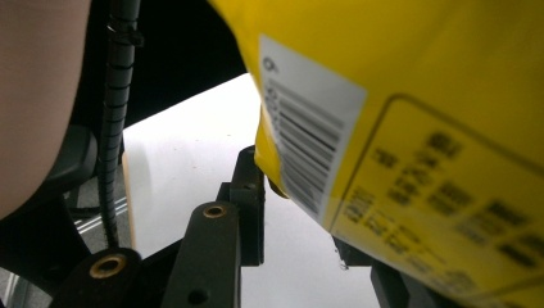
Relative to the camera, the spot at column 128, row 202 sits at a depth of 0.282 meters.
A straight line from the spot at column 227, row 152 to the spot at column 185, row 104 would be 0.125 meters long.
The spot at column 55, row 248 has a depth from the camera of 0.311 meters.
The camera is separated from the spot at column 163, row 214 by 0.258 meters.
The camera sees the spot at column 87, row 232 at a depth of 1.128 meters.
